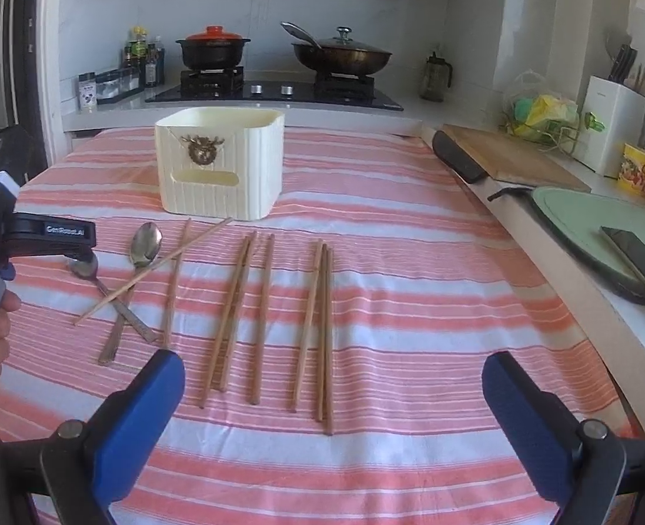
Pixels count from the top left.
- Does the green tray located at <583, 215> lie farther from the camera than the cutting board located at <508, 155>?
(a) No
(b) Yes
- a
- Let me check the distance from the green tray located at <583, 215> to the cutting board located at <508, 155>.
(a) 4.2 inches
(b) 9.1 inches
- b
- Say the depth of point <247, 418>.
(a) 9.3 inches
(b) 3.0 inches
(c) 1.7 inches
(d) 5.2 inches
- a
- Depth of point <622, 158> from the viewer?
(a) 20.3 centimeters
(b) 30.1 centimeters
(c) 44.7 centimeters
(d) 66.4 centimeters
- d
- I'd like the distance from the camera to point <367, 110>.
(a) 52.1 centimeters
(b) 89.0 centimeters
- b
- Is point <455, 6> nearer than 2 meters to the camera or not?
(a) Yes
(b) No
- a
